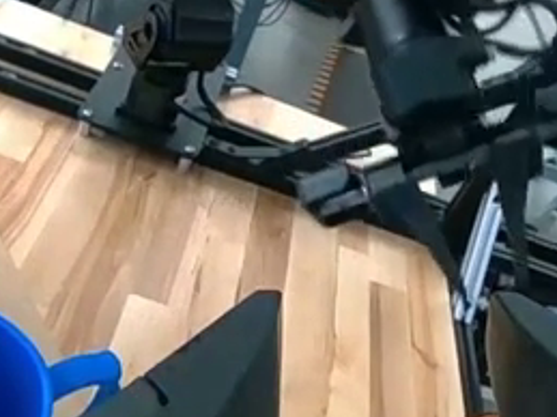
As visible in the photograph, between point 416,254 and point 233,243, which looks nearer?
point 233,243

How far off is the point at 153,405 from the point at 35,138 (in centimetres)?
66.2

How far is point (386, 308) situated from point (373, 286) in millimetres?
27

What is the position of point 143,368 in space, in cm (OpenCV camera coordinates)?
(-10.2, 12.1, 53.8)

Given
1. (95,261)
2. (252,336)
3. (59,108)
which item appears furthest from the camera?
(59,108)

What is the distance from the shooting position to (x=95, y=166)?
69.0 cm

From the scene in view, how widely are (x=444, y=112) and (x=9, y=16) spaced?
607 millimetres

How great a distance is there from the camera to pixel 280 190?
764 millimetres

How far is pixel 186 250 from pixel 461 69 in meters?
0.332

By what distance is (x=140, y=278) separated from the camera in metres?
0.604

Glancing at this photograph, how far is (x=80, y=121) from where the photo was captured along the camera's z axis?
2.398 feet

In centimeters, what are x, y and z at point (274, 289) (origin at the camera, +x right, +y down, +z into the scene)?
(-0.3, 7.5, 65.3)

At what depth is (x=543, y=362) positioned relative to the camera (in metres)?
0.082

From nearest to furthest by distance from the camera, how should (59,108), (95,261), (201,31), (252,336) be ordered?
(252,336)
(95,261)
(201,31)
(59,108)

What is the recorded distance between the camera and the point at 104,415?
0.069m

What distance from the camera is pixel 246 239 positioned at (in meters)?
0.690

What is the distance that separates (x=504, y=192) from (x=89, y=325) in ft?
1.079

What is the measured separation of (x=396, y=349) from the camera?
0.652 metres

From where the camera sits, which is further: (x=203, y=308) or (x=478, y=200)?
(x=478, y=200)

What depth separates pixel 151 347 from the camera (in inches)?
21.92

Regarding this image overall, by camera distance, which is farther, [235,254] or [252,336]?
[235,254]

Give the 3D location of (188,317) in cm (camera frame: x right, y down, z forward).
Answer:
(-7.4, 9.1, 59.1)

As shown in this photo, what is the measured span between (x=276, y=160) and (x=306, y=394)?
10.79 inches
